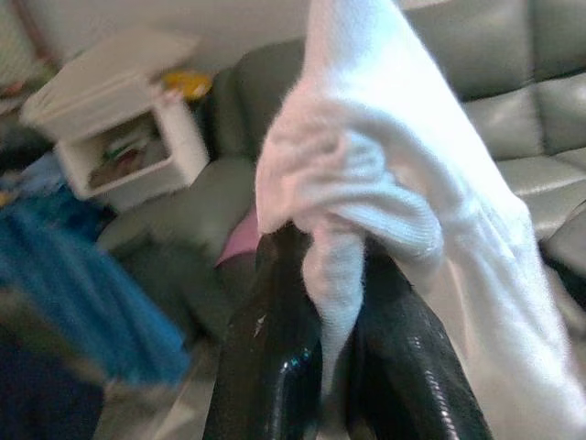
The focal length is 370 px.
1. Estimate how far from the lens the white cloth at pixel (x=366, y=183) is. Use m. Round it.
0.07 metres
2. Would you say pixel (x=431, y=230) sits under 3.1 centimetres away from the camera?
No
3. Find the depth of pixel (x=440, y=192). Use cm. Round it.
8 centimetres
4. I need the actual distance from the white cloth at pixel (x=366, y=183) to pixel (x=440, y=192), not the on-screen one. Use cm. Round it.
2 centimetres
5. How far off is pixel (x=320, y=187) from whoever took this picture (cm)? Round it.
7 centimetres
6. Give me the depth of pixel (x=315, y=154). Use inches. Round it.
3 inches
